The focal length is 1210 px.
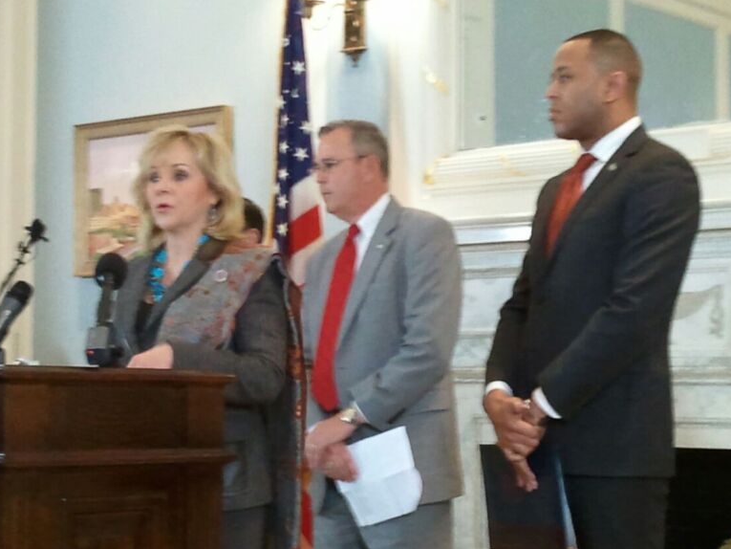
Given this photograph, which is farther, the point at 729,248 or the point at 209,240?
the point at 729,248

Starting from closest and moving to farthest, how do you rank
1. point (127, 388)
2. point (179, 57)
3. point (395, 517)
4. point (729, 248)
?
point (127, 388)
point (395, 517)
point (729, 248)
point (179, 57)

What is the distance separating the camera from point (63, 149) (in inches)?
215

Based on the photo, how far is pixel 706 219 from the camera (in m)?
3.61

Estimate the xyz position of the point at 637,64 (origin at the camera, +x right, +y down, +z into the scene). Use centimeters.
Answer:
(56, -43, 249)

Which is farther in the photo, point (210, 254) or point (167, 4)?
point (167, 4)

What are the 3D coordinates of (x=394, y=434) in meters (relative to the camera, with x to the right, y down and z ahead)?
(0.07, 0.37, 2.79)

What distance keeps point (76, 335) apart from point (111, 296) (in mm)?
3177

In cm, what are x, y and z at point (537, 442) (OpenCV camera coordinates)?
(33, 32, 229)

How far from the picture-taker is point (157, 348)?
98.2 inches

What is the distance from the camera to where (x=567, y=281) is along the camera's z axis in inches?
92.3

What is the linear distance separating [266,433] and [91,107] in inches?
121

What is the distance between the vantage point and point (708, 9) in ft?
13.5

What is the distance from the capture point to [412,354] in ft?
9.08

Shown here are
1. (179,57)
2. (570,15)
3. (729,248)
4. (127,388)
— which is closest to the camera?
(127,388)

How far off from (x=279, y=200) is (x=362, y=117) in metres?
0.44

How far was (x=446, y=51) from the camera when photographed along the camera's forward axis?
4383 millimetres

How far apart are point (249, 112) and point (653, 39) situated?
5.36ft

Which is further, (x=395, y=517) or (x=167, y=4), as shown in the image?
(x=167, y=4)

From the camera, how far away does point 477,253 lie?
4.09 meters

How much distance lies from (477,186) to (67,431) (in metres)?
2.46

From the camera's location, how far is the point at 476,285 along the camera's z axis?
13.5 feet

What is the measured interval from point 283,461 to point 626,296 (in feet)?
2.93
